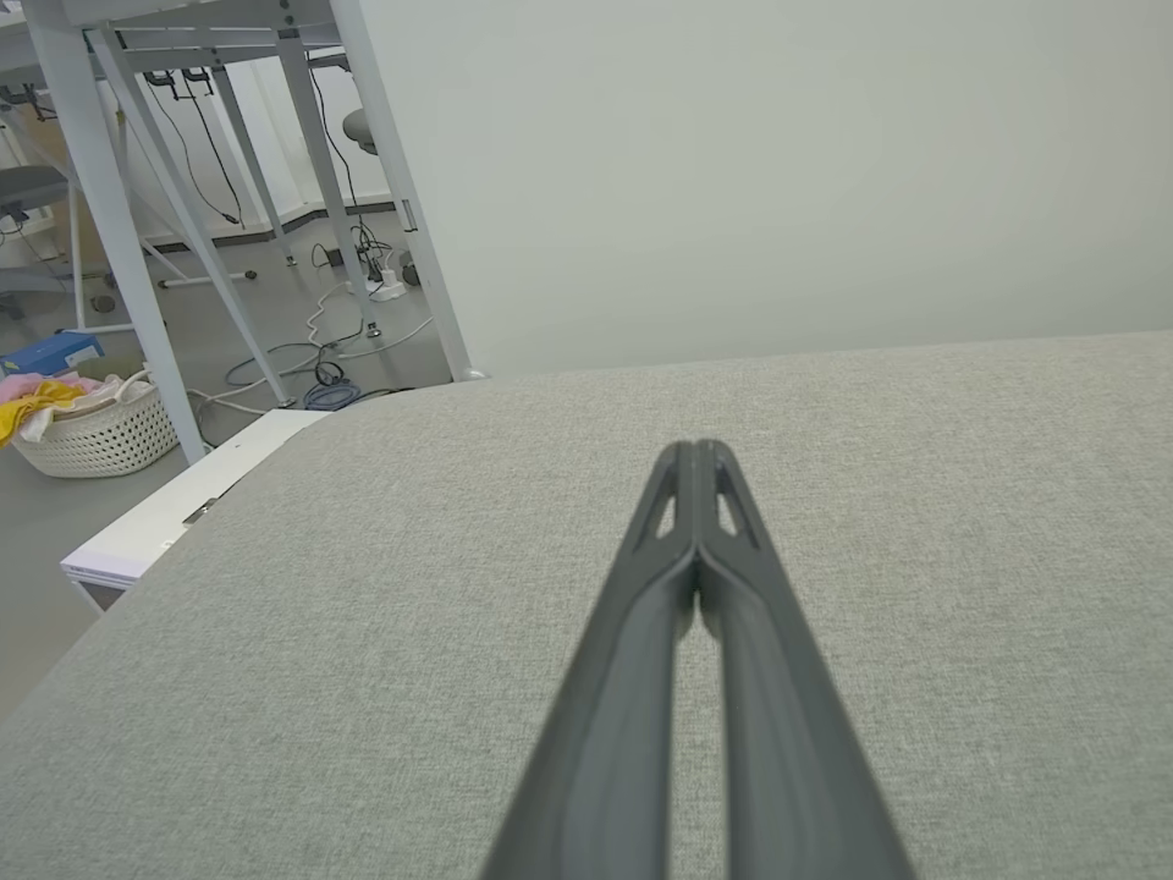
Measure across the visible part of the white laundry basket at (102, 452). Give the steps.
True size ≈ 12.9 cm
Endpoints: (83, 413), (114, 474)
Size in the image = √((114 − 83)² + (474 − 413)²) = 68 px
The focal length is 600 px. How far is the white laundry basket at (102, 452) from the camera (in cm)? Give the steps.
Depth = focal length × true size ÷ size in the image = 600 × 12.9 ÷ 68 = 113.8 cm
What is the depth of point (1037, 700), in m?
0.205
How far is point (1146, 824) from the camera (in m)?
0.172
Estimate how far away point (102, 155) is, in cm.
79.5
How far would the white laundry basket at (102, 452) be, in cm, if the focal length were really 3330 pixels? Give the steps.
Depth = focal length × true size ÷ size in the image = 3330 × 12.9 ÷ 68 = 631.7 cm
